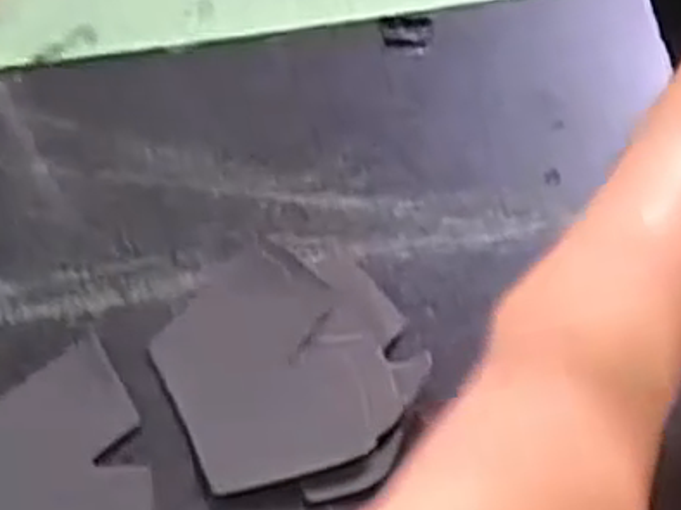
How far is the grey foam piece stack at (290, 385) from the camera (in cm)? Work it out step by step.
Edge pixels: (175, 410), (398, 311)
Physical span ~ 8.0 cm
Span in the image = sqrt((398 - 175)**2 + (410 - 311)**2) = 244 px
Focal length ~ 1110 px
Depth = focal length * physical span / span in the image = 1110 * 8.0 / 244 = 36.4 cm
